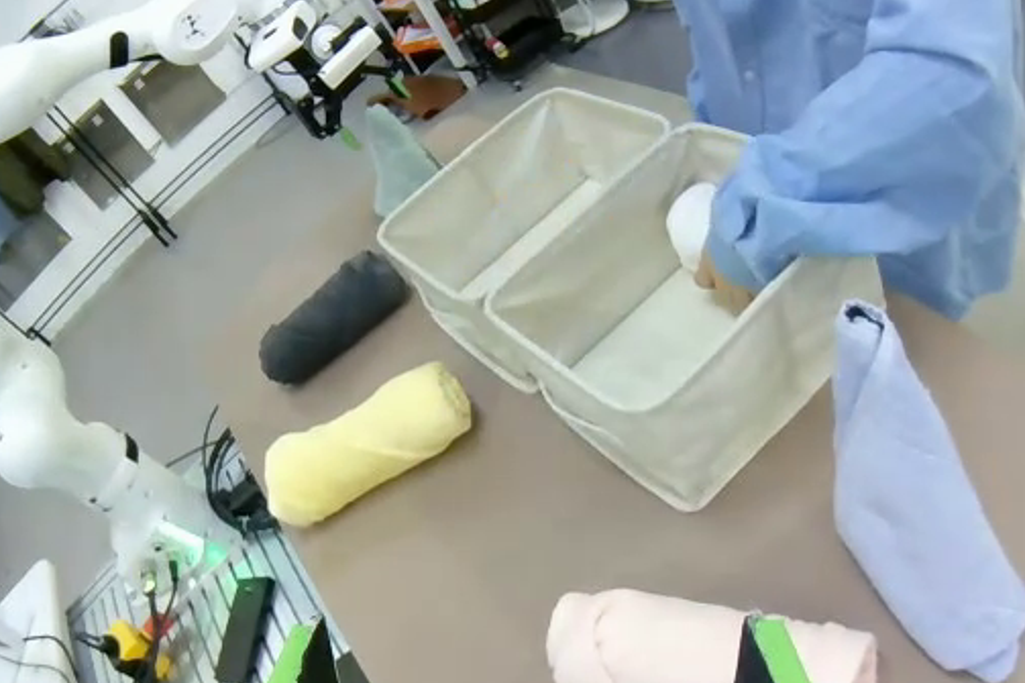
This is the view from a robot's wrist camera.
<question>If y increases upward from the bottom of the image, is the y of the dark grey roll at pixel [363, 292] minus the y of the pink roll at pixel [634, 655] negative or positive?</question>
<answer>Positive</answer>
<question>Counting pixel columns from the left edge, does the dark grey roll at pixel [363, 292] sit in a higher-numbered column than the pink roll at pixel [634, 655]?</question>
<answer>No</answer>
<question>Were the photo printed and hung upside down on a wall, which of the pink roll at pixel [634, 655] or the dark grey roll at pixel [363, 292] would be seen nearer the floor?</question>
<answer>The dark grey roll</answer>
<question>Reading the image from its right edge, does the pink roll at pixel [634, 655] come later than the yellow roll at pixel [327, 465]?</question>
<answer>No</answer>
